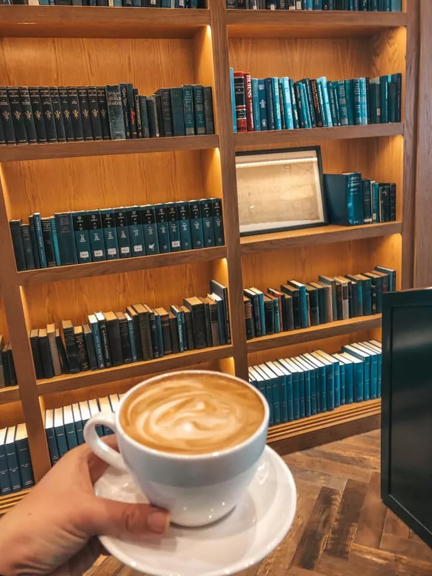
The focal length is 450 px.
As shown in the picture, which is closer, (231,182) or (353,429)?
(231,182)

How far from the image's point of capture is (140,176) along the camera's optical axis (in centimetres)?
212

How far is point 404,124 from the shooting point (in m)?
2.23

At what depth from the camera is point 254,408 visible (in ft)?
2.21

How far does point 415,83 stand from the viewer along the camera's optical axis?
7.19ft

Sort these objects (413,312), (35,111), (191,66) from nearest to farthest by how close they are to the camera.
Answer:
1. (413,312)
2. (35,111)
3. (191,66)

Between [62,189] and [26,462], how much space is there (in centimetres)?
123

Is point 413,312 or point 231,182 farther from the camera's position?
point 231,182

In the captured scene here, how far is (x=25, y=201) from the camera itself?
199 centimetres

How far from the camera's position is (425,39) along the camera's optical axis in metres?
2.14

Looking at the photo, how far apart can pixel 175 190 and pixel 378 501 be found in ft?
5.55

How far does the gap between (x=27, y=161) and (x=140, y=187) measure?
0.50 metres

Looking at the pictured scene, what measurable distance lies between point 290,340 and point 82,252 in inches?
43.1

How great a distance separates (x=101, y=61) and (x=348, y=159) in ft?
4.51

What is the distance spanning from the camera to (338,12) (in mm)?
2014

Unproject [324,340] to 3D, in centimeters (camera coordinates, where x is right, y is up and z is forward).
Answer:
(64, -31, 263)

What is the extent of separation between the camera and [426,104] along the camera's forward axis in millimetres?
2227

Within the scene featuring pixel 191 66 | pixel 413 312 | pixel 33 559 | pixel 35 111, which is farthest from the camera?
pixel 191 66

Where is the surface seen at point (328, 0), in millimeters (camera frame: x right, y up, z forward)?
(510, 1303, 2033)

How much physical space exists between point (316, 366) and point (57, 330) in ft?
4.31

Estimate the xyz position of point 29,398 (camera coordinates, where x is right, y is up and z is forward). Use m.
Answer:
(-0.79, -0.47, 1.90)

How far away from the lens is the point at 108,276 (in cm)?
217

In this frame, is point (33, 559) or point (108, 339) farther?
point (108, 339)
